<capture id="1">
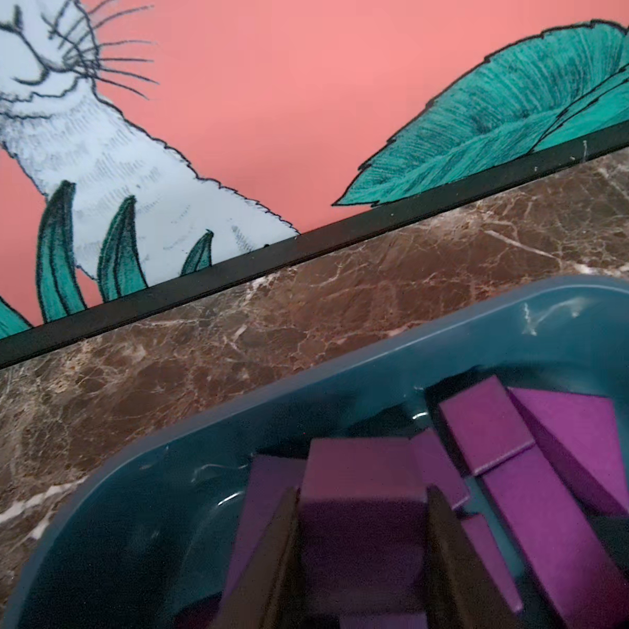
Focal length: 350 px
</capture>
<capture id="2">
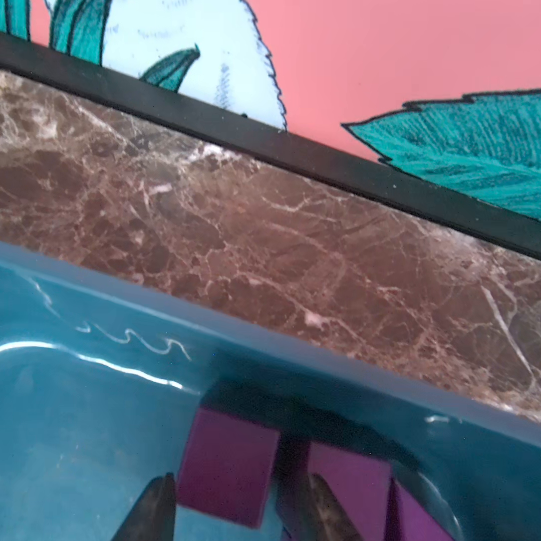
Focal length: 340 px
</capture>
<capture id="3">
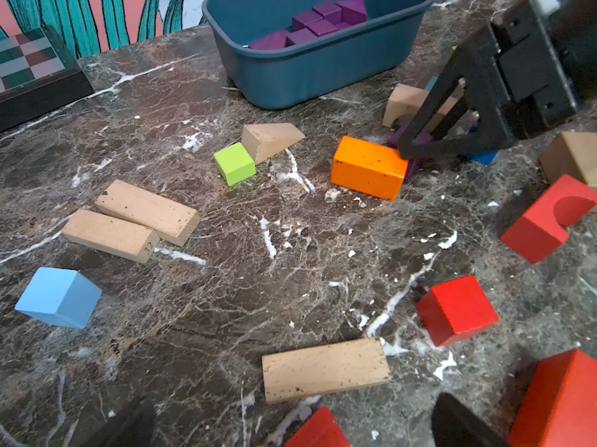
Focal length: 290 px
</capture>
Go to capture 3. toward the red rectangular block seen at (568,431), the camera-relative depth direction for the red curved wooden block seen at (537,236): closer
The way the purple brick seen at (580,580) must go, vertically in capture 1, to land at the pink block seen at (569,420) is up.
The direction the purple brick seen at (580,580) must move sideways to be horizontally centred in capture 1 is left.
